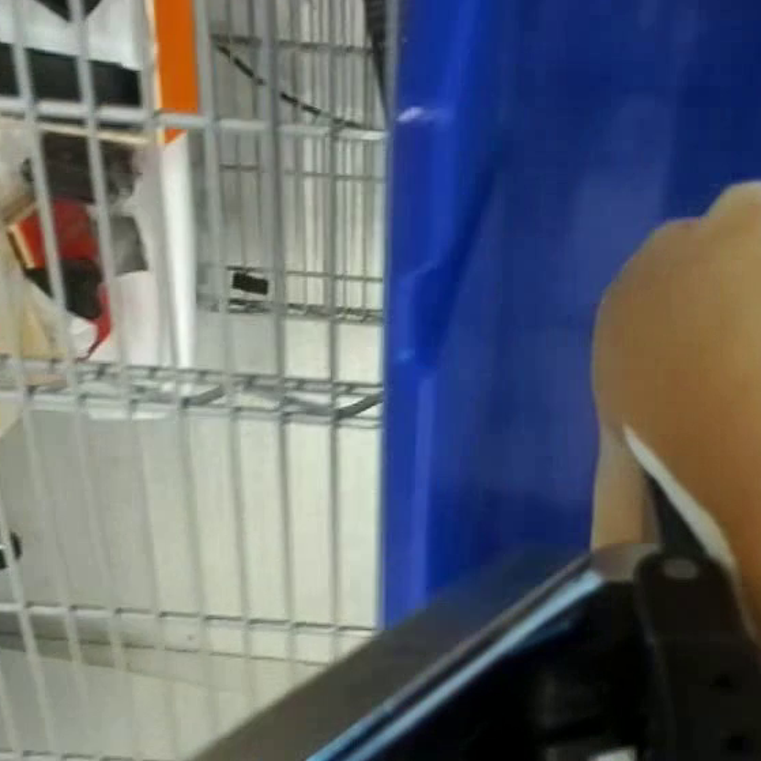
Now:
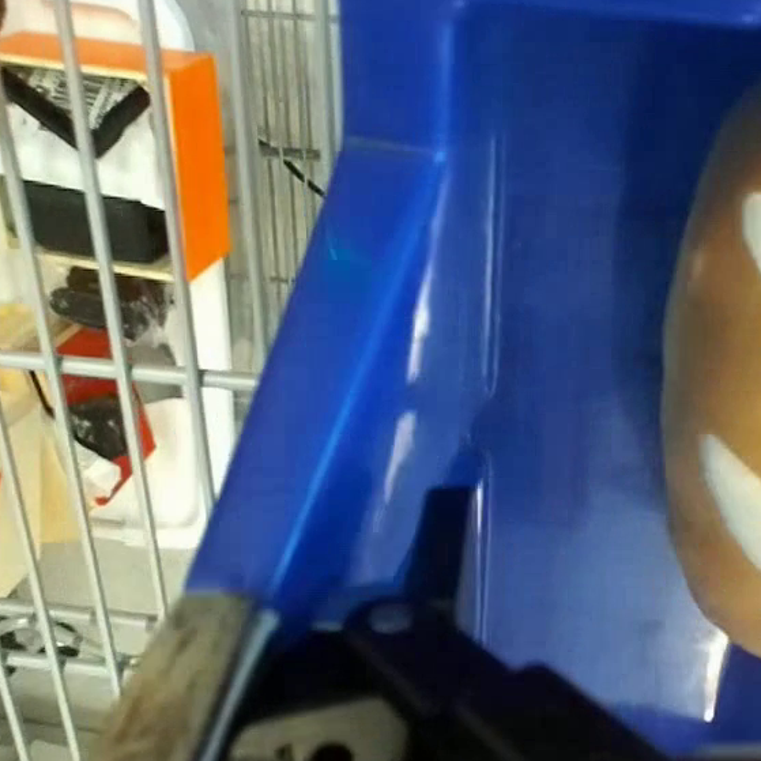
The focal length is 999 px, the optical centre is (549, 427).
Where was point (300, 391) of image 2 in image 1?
[466, 17]
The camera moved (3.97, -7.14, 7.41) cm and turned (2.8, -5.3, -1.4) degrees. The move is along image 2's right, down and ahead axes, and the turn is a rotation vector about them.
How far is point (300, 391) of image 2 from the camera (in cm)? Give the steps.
Match in image 1: (466, 17)
Lens distortion: small
Without the rotation = (466, 17) rotated by (-2.8, 5.3, 1.4) degrees = (569, 73)
Disparity in y = 73 - 391 = -318 px
Pixels from centre = 73 - 427 = -354 px
Depth = (focal length * move down - pixels from centre * move ahead) / disparity = (999 * (-7.14) - (-354) * 7.41) / (-318) = (-7132.86 - (-2623.14)) / (-318) = -4509.72 / (-318) = 14.2 cm
